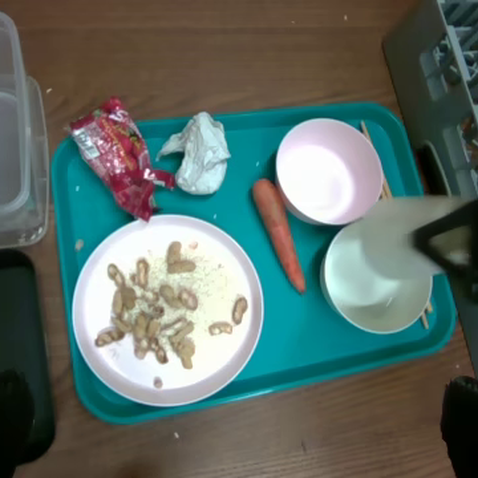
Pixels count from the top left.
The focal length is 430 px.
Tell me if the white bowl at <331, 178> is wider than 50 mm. Yes.
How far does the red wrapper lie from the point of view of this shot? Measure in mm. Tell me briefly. The depth is 438 mm.
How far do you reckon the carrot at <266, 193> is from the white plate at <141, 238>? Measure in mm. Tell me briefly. That's roughly 139 mm.
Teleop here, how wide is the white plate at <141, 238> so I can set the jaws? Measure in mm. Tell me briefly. Close to 187 mm.
